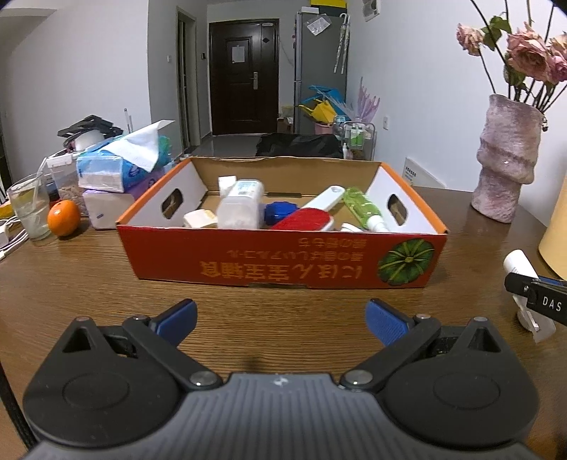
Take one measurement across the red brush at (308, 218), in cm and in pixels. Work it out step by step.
Physical size ≈ 6.2 cm
Edges: (282, 219), (332, 218)
Apparent size = √((332 − 282)² + (219 − 218)²) = 50 px
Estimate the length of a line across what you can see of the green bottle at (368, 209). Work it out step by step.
Physical size ≈ 3.3 cm
Edges: (357, 219), (375, 205)
Apparent size = √((375 − 357)² + (219 − 205)²) = 23 px
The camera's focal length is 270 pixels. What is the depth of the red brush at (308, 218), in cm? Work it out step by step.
Distance = focal length × physical size ÷ apparent size = 270 × 6.2 ÷ 50 = 33.5 cm
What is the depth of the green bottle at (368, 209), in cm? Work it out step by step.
Distance = focal length × physical size ÷ apparent size = 270 × 3.3 ÷ 23 = 38.7 cm
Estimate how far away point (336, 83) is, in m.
2.544
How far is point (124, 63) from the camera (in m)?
1.873
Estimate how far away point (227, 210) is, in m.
0.284
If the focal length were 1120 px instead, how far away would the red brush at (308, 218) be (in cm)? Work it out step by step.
Distance = focal length × physical size ÷ apparent size = 1120 × 6.2 ÷ 50 = 138.9 cm
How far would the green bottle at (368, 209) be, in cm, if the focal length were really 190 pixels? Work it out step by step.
Distance = focal length × physical size ÷ apparent size = 190 × 3.3 ÷ 23 = 27.3 cm
